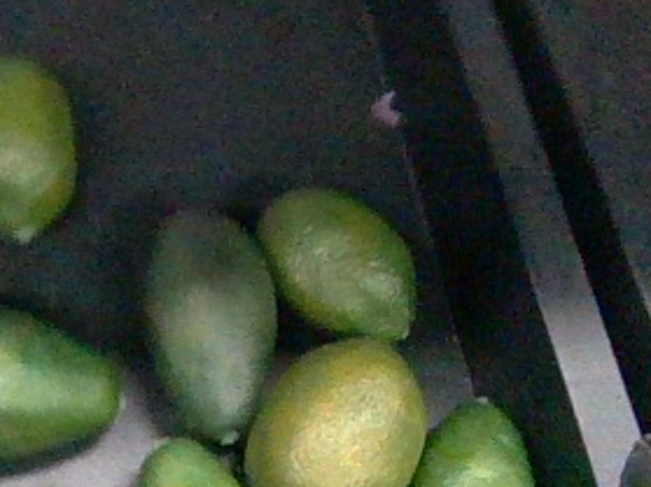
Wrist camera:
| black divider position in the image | (467,220) |
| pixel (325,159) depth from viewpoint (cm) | 47.5 |
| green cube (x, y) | not found |
